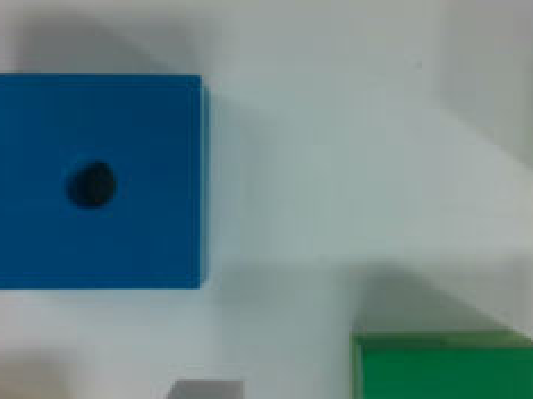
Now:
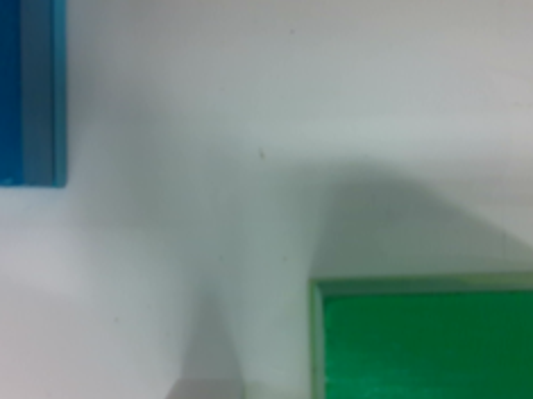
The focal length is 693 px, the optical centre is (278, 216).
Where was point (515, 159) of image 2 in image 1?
[477, 262]
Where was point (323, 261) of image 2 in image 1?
[359, 323]
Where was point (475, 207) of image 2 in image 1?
[452, 291]
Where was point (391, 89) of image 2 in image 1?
[401, 219]
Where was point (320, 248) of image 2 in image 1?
[358, 315]
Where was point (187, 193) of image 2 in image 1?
[277, 281]
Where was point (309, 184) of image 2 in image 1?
[351, 276]
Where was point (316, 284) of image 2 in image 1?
[356, 340]
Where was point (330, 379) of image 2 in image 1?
[365, 397]
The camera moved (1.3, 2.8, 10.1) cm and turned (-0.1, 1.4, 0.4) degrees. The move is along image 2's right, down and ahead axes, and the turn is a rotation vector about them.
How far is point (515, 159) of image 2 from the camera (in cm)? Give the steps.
Same point in image 1: (477, 262)
Lens distortion: small
Corrected for the turn = (477, 262) rotated by (0.1, -1.4, -0.4) degrees = (459, 259)
Disparity in y = 259 - 159 = 100 px
Pixels from centre = 259 - 216 = 43 px
Depth = (focal length * move down - pixels from centre * move ahead) / disparity = (693 * 2.8 - 43 * 10.1) / 100 = (1940.4 - 434.3) / 100 = 1506.1 / 100 = 15.1 cm
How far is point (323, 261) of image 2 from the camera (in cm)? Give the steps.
Same point in image 1: (359, 323)
Lens distortion: small
Corrected for the turn = (359, 323) rotated by (0.1, -1.4, -0.4) degrees = (343, 321)
Disparity in y = 321 - 261 = 60 px
Pixels from centre = 321 - 216 = 105 px
Depth = (focal length * move down - pixels from centre * move ahead) / disparity = (693 * 2.8 - 105 * 10.1) / 60 = (1940.4 - 1060.5) / 60 = 879.9 / 60 = 14.7 cm
